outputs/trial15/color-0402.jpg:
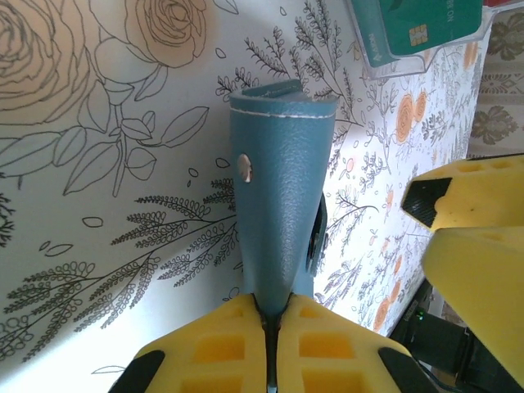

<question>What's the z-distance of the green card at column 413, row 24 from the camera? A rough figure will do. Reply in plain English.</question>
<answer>Approximately 6 in.</answer>
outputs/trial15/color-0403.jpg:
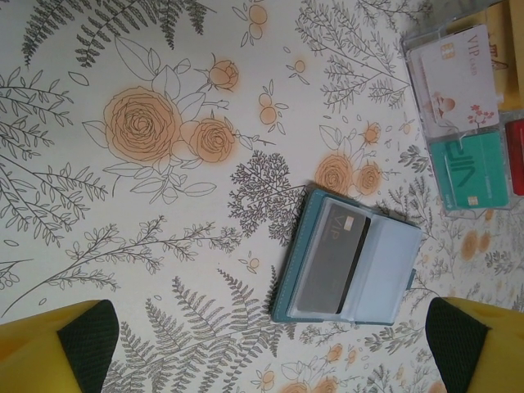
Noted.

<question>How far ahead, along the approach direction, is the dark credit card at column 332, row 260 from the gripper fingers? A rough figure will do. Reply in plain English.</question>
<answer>5 in forward.</answer>
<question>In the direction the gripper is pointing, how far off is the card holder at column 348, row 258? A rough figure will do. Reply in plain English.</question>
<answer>6 in ahead.</answer>
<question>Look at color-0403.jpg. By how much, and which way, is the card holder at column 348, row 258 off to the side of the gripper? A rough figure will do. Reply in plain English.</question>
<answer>3 in right or so.</answer>
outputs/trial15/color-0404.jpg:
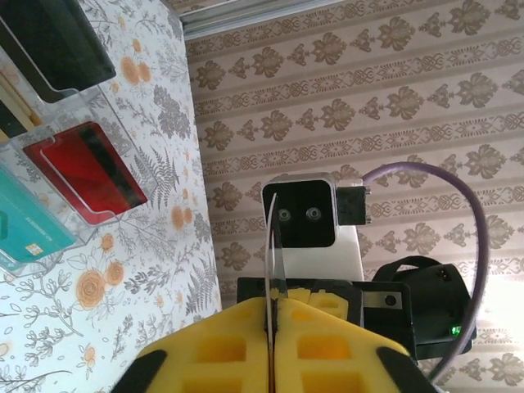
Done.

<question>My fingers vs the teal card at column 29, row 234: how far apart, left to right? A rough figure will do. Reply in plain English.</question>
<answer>About 7 in left.</answer>
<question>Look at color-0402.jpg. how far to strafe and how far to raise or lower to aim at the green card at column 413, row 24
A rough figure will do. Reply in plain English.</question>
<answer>3 in right and 3 in up in the end effector's frame.</answer>
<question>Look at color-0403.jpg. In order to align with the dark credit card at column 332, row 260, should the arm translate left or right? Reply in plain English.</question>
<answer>Right, as far as I can tell.</answer>
